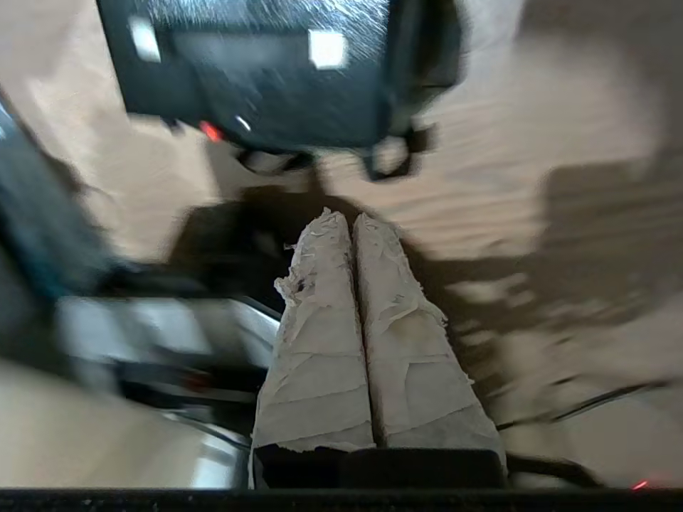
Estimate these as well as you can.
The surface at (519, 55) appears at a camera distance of 48.1 centimeters.
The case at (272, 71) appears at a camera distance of 39.1 centimeters.
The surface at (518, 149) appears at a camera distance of 53.7 centimeters.
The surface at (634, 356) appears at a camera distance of 67.1 centimeters.
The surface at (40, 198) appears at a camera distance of 73.8 centimeters.
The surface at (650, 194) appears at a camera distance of 53.0 centimeters.
